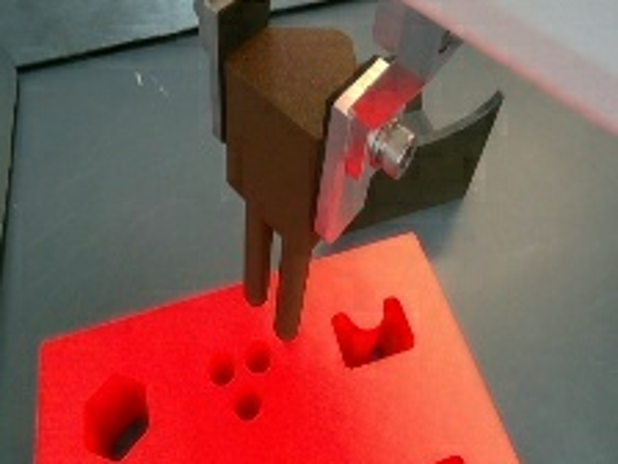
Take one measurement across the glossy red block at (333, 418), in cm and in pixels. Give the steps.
Physical size ~ 23.2 cm
Edge pixels: (40, 418), (497, 418)
Apparent size = 497 - 40 = 457 px
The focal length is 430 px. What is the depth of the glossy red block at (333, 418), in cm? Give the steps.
Depth = focal length * physical size / apparent size = 430 * 23.2 / 457 = 21.8 cm
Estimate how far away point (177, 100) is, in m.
0.41
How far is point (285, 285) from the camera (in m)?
0.17
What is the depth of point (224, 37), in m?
0.13
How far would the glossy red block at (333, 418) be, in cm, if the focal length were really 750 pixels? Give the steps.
Depth = focal length * physical size / apparent size = 750 * 23.2 / 457 = 38.1 cm
